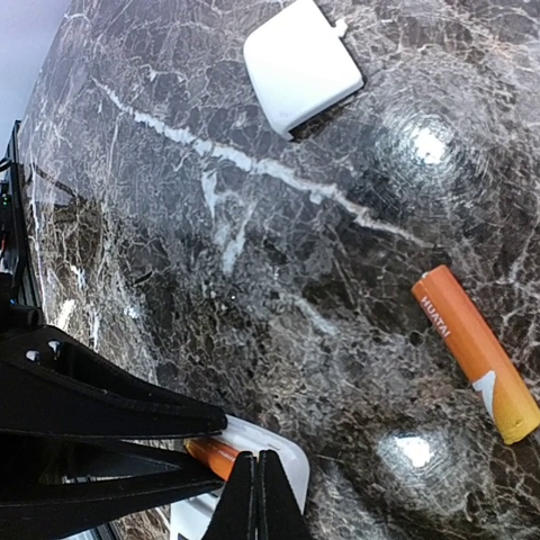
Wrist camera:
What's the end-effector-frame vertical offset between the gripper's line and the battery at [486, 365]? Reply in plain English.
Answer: Target offset 0.039 m up.
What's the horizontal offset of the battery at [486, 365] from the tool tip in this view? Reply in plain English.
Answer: Estimate: 0.048 m right.
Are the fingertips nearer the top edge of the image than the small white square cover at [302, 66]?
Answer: No.
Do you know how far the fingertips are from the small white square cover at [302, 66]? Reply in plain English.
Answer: Approximately 0.121 m.
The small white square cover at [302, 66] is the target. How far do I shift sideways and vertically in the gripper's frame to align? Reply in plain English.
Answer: It's 0.014 m right and 0.098 m up.
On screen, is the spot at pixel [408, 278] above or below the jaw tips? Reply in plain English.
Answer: In the 2D image, the spot at pixel [408, 278] is above the jaw tips.
